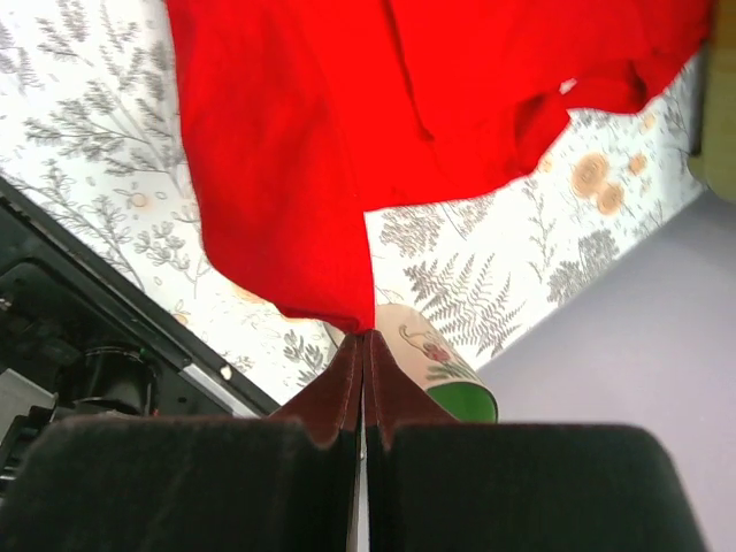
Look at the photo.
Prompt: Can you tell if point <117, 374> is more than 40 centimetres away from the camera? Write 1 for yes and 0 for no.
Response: 0

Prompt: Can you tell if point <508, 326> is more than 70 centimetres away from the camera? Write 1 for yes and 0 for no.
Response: 0

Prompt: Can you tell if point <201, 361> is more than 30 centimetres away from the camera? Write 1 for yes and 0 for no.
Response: 1

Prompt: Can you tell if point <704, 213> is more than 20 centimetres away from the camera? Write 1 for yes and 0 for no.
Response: 1

